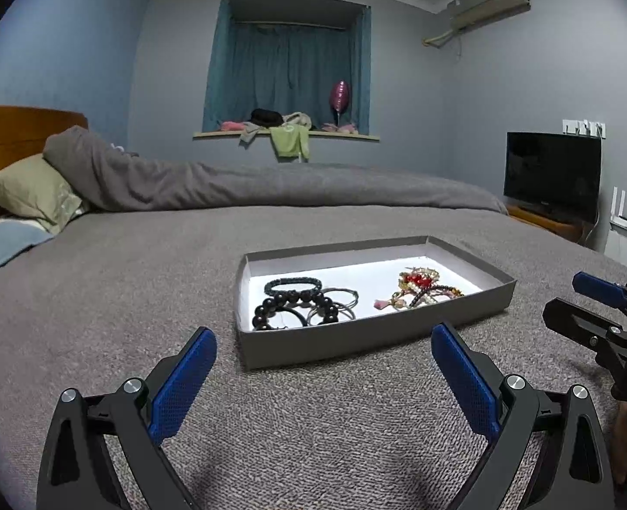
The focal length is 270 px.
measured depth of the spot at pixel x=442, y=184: 34.5 inches
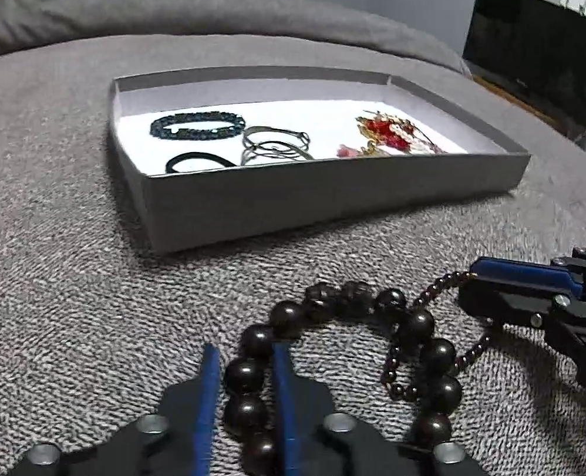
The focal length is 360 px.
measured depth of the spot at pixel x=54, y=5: 19.7 inches
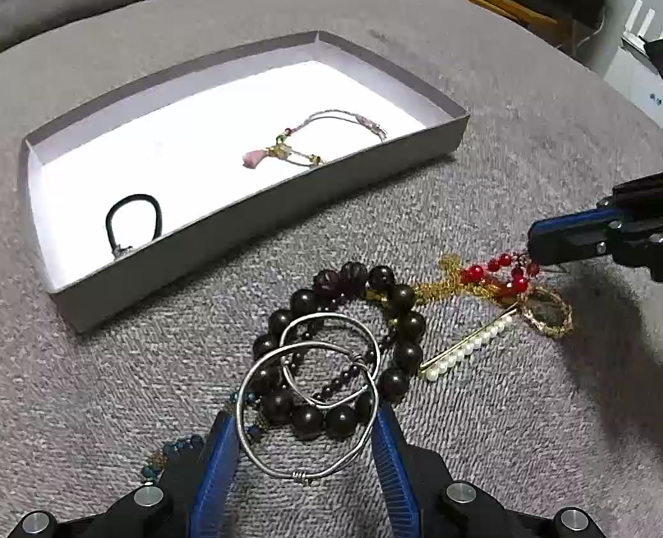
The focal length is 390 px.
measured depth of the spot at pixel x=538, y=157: 12.3 inches
